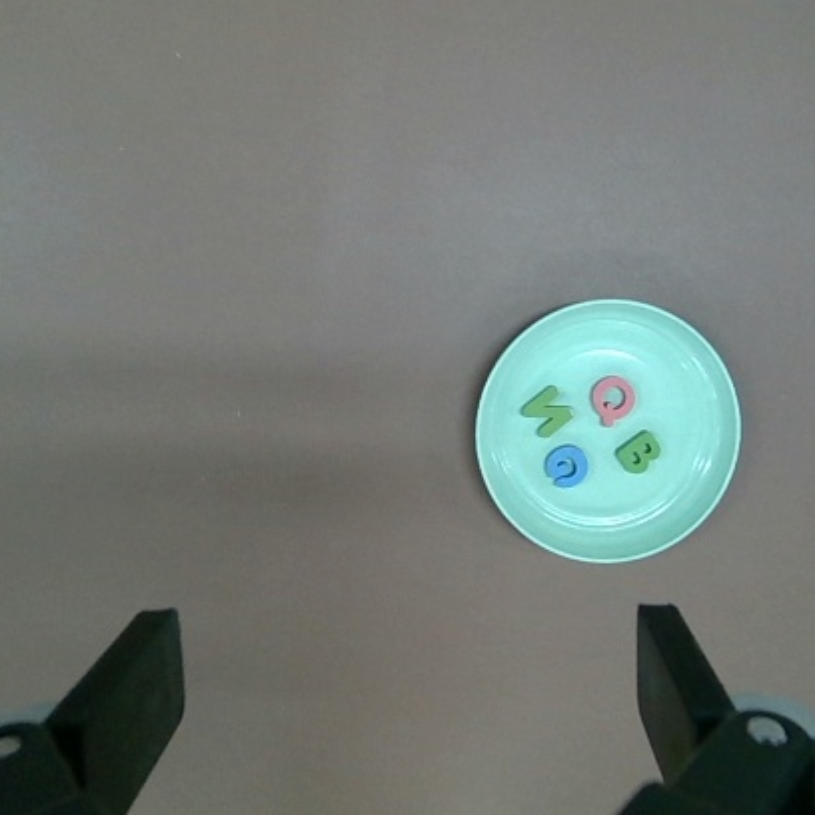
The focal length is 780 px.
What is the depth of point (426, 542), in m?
0.599
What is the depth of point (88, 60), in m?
0.565
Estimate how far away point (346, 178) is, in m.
0.577
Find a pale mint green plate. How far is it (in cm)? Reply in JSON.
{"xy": [608, 410], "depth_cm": 58.9}
